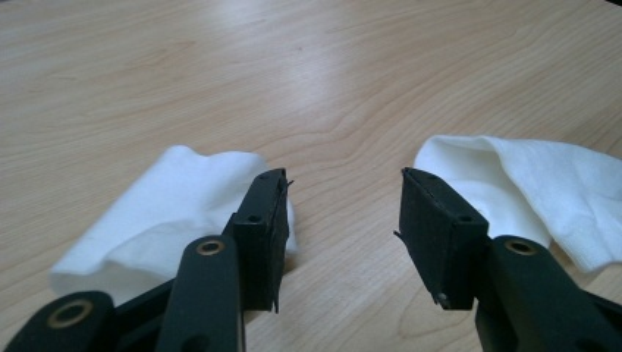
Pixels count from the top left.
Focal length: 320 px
**Question:** Depth estimate for point (x=461, y=257), please. (in centimetres) Format: JSON
**Answer:** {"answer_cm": 7.3}

**Question:** Depth estimate for point (x=341, y=250), please. (in centimetres) Format: JSON
**Answer:** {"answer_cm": 16.1}

**Question:** Depth estimate for point (x=593, y=30), please. (in centimetres) Format: JSON
**Answer:** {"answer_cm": 28.8}

**Question:** Depth estimate for point (x=239, y=169), please. (in centimetres) Format: JSON
**Answer:** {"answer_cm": 16.8}

**Question:** Depth estimate for point (x=27, y=294), please. (in centimetres) Format: JSON
**Answer:** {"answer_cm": 14.8}

**Question:** Depth estimate for point (x=564, y=159), please. (in centimetres) Format: JSON
**Answer:** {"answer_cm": 17.7}

**Question:** Say how far point (x=564, y=159) is from point (x=461, y=257). (in centimetres) Format: JSON
**Answer:** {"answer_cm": 15.2}

**Question:** From the camera, how far is point (x=566, y=236) in centimetres? Format: JSON
**Answer:** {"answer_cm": 14.6}

